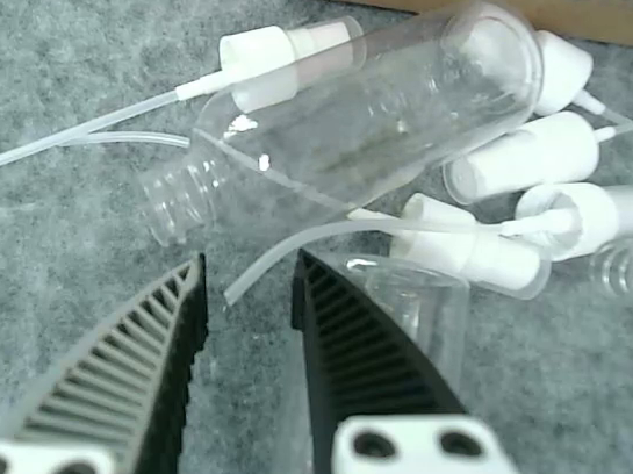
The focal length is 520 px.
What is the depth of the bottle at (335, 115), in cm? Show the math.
Physical span ~ 4.9 cm
Endpoints: (312, 56), (368, 201)
Span in pixels = sqrt((368 - 312)**2 + (201 - 56)**2) = 155 px
Distance = focal length * physical span / span in pixels = 520 * 4.9 / 155 = 16.4 cm
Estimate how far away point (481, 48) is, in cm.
16.4
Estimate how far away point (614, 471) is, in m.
0.167
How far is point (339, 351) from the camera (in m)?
0.103
